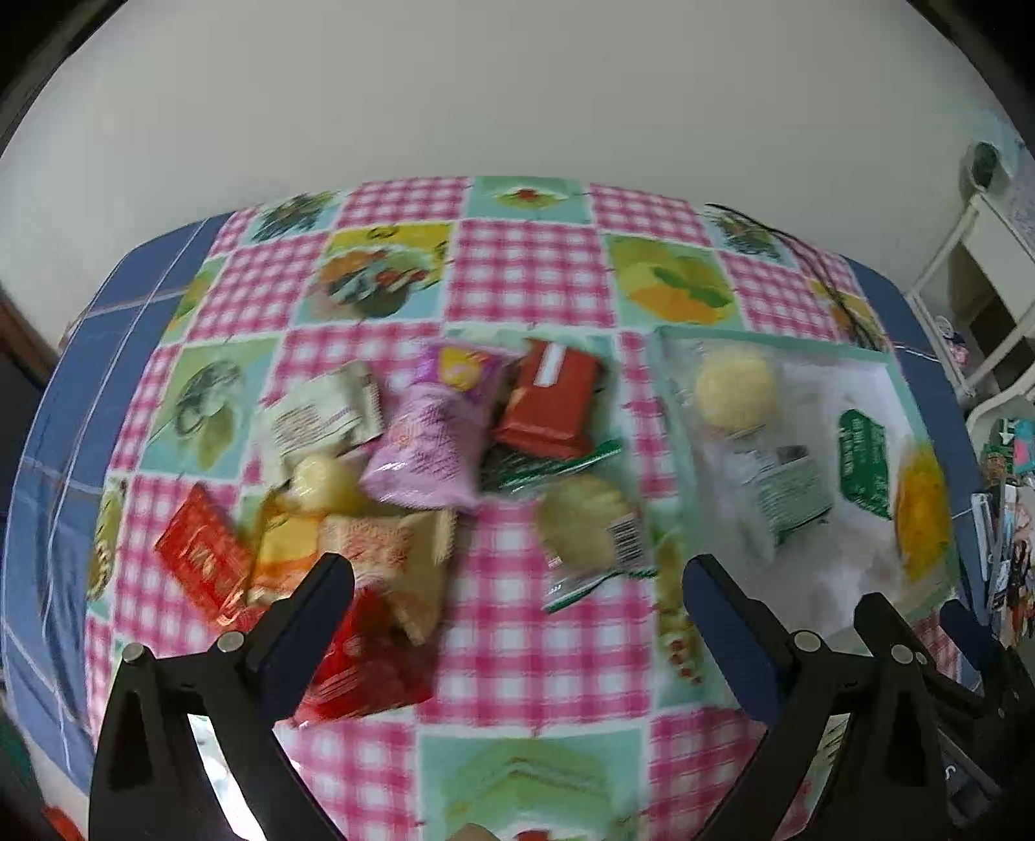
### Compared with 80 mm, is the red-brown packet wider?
no

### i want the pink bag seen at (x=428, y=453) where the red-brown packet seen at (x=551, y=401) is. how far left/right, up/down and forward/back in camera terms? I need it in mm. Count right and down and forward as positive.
[61, -27, 26]

